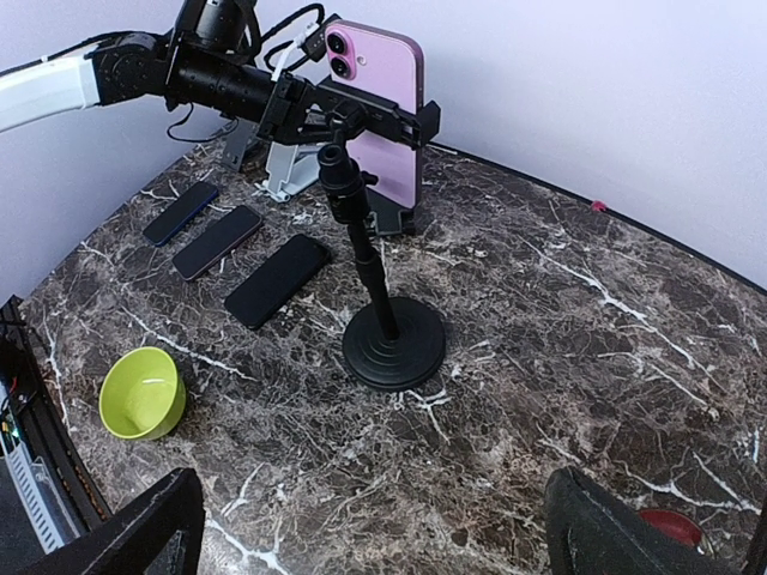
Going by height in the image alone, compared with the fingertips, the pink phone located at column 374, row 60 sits higher.
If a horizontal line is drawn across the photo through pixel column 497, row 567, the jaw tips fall above it.
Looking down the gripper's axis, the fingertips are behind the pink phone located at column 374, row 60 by 19 centimeters.
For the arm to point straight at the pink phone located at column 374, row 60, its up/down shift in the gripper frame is 12 centimeters up.
